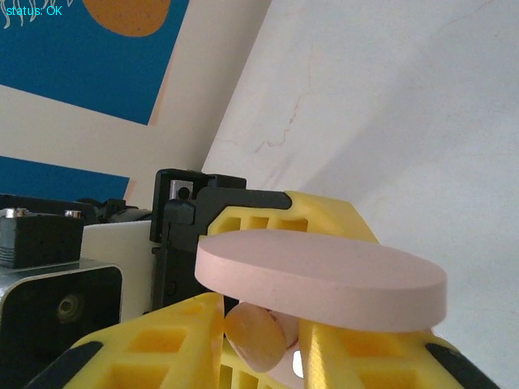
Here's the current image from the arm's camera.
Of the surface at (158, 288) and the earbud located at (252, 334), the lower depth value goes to the earbud located at (252, 334).
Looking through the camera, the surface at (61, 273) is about 9.5 centimeters away.
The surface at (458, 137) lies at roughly 33.1 centimeters from the camera.
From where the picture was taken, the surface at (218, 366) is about 8.4 centimeters away.
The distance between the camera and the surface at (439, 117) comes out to 34.9 centimeters.
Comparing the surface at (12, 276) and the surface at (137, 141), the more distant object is the surface at (137, 141).
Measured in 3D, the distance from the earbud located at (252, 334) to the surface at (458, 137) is 33.5 centimeters.
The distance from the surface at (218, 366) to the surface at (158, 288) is 7.0 centimeters.
